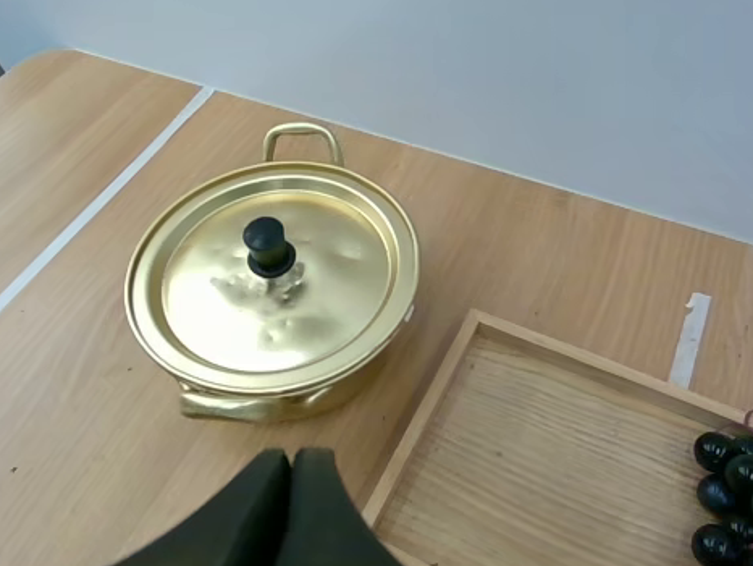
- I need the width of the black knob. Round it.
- approx. 2 cm
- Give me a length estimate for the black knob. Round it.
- approx. 3 cm
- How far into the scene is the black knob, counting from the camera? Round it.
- approx. 34 cm
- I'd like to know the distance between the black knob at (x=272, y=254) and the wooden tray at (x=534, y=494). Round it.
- approx. 19 cm
